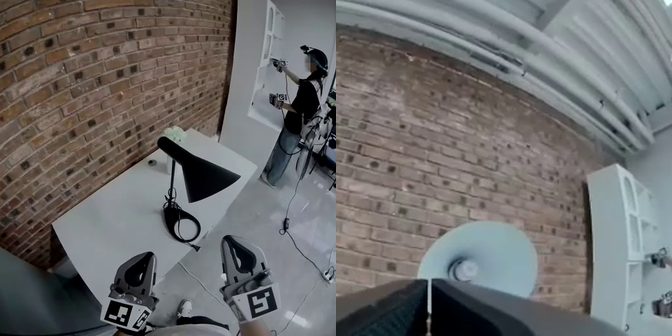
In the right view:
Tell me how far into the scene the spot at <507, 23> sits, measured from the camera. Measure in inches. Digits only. 42.4
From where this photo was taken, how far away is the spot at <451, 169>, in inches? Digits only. 36.4
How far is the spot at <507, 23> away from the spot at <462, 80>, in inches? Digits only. 17.9
